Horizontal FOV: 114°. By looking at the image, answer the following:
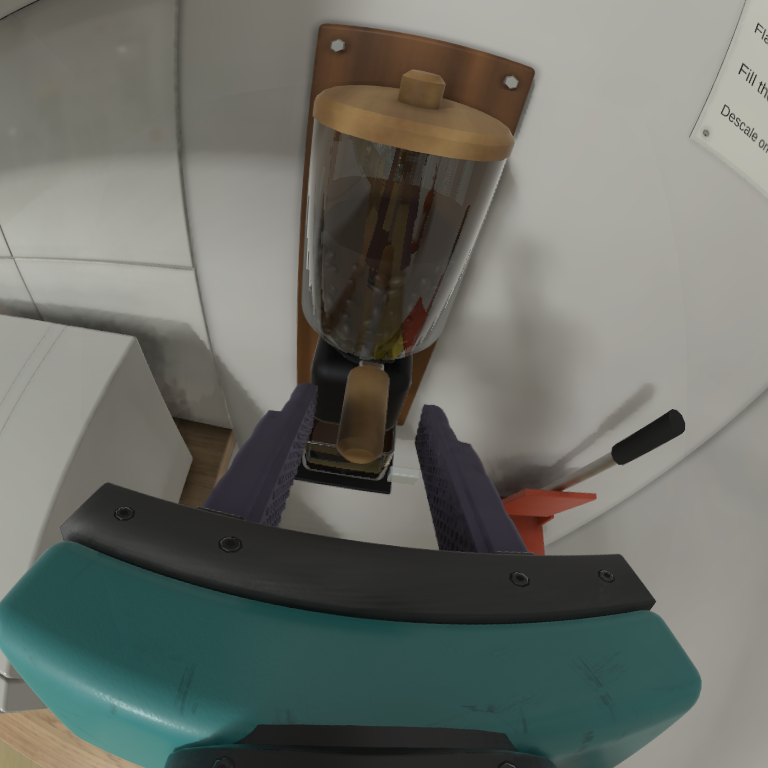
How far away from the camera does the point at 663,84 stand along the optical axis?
0.543ft

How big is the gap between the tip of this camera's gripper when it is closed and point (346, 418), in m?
0.017

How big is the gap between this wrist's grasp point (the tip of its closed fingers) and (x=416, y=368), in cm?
20.7

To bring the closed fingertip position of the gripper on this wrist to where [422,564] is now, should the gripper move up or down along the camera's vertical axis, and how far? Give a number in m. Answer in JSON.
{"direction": "down", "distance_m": 0.019}

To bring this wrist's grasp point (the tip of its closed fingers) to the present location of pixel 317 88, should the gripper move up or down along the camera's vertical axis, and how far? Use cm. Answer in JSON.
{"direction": "up", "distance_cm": 20.9}

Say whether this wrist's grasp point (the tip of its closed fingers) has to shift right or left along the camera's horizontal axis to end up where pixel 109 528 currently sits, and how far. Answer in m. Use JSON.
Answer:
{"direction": "left", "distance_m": 0.044}

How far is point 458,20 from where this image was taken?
165 mm

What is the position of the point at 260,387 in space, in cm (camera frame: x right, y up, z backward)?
(-16.1, -0.5, -48.6)

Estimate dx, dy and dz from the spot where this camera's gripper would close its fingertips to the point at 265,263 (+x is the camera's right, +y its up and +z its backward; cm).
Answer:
(-10.1, 12.8, -12.7)

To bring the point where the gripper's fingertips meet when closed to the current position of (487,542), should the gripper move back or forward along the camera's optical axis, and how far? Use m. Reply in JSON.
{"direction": "back", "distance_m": 0.110}

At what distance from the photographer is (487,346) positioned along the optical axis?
15.64 inches

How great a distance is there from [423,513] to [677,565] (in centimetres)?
54.0

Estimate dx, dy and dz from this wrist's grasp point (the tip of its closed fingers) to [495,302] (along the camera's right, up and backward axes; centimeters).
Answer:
(11.5, 9.4, -14.3)

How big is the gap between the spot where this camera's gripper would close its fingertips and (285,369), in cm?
27.1

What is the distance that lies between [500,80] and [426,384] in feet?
1.094

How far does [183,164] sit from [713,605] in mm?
906

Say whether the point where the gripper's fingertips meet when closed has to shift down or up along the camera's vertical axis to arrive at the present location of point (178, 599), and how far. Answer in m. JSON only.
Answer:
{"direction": "down", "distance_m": 0.017}

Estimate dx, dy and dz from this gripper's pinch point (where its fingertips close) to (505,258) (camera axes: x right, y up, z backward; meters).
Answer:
(0.114, 0.126, -0.104)

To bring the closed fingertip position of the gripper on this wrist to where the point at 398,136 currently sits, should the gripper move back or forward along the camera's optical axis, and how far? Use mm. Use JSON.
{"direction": "back", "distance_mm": 73}

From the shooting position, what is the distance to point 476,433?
0.531m
